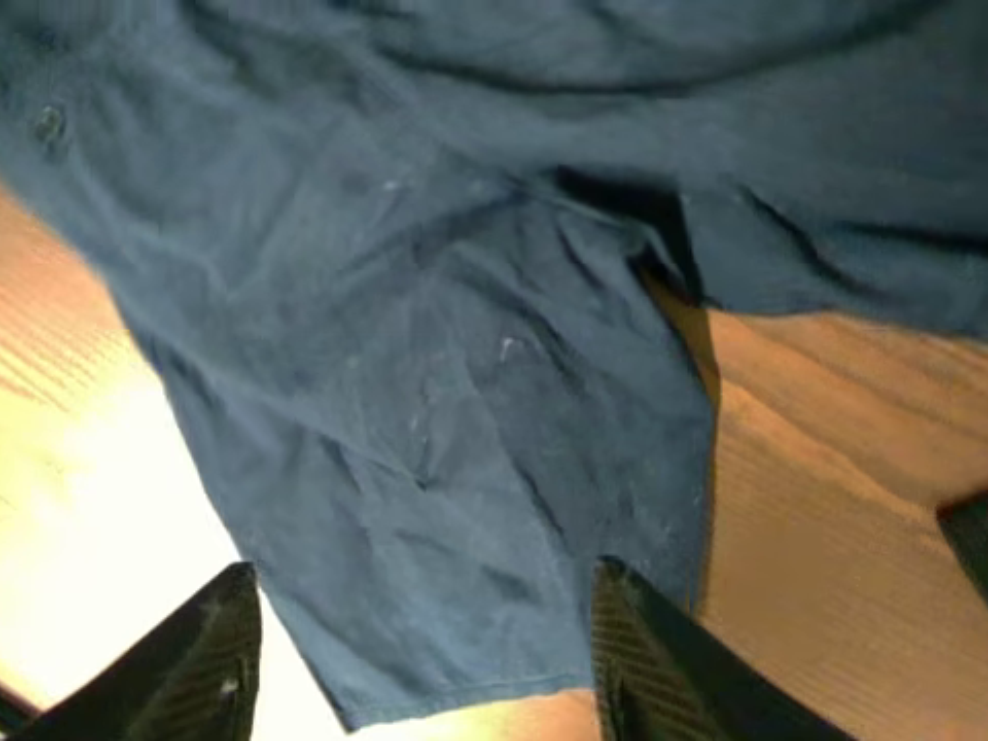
Query: teleop check: sideways distance from claw to the fabric @ x=369, y=186? Roughly is fine.
Result: Left 26 mm
Query: What is the remaining forward travel for the fingers to reach the fabric @ x=369, y=186? Roughly is fine.
Result: 261 mm
Query: Please report the up or down distance, in the wrist camera image, between the gripper's pointing line and the fabric @ x=369, y=186. Roughly is fine.
Result: Up 16 mm
